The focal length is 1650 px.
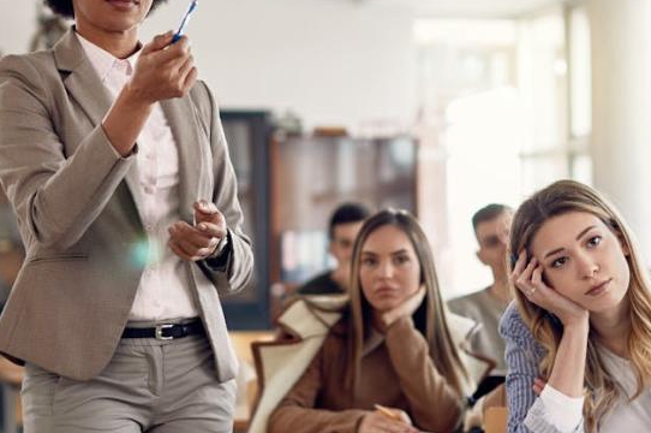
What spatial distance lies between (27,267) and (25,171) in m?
0.15

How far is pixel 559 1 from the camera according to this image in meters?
11.5

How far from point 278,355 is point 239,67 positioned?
7173mm

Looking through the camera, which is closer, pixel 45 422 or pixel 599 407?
pixel 45 422

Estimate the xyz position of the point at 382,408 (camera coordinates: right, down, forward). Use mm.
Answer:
(137, 460, 3983)

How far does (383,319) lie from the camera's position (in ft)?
13.6

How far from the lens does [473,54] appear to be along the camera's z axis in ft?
40.0

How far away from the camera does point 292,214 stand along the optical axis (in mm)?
11004

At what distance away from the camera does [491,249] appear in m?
5.47

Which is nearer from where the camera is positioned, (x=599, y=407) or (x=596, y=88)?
(x=599, y=407)

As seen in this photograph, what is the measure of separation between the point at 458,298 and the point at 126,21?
268 centimetres

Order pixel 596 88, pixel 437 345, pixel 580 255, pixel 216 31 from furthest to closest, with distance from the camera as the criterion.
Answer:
pixel 216 31 → pixel 596 88 → pixel 437 345 → pixel 580 255

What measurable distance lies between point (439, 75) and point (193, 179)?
31.2 ft

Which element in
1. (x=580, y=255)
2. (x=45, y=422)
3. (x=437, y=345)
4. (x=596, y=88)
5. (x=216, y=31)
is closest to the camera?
(x=45, y=422)

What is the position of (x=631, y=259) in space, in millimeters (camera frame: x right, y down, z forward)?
(561, 78, 3041)

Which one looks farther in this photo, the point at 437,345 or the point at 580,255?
the point at 437,345

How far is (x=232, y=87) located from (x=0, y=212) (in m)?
1.77

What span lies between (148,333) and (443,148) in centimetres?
951

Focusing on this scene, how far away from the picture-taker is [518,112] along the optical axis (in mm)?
12270

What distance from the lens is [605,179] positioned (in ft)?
27.4

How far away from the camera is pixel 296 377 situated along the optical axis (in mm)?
4097

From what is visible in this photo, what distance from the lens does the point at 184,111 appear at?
2.66 m

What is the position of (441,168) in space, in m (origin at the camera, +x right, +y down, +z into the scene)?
(0.84, -0.34, 11.92)
